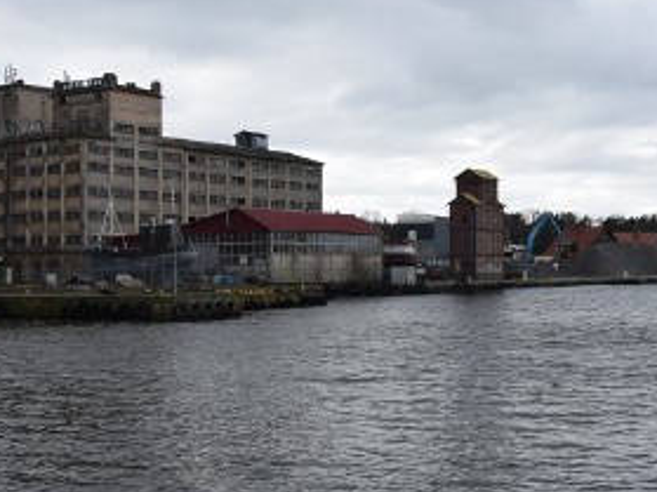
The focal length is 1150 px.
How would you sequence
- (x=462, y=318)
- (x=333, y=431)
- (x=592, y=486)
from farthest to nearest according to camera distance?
1. (x=462, y=318)
2. (x=333, y=431)
3. (x=592, y=486)

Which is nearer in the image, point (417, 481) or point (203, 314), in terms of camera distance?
point (417, 481)

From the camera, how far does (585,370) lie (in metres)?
32.1

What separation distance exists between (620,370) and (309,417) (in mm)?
12380

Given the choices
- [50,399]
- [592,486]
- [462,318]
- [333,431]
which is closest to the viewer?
[592,486]

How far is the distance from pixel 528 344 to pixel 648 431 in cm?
2621

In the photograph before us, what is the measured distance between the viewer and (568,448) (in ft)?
58.1

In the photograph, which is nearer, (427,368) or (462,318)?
(427,368)

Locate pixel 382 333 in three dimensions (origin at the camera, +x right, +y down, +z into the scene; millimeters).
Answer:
(2641, 4215, 55596)

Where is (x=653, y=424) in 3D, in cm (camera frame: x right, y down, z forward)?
(575, 318, 1997)

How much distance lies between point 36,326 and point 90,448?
163 ft

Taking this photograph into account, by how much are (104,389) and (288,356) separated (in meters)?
11.8

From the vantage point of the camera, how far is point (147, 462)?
17846mm

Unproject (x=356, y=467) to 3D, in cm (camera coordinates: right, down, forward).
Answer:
(42, 319, 1660)

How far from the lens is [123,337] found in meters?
54.4

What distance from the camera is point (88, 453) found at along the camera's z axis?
19.0m

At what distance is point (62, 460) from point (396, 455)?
519cm

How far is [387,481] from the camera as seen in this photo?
50.7 ft

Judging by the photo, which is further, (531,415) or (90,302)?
(90,302)

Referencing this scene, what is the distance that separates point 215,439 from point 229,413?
390 centimetres

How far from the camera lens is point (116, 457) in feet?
60.4

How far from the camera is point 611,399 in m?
24.4

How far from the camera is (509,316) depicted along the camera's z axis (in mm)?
74322
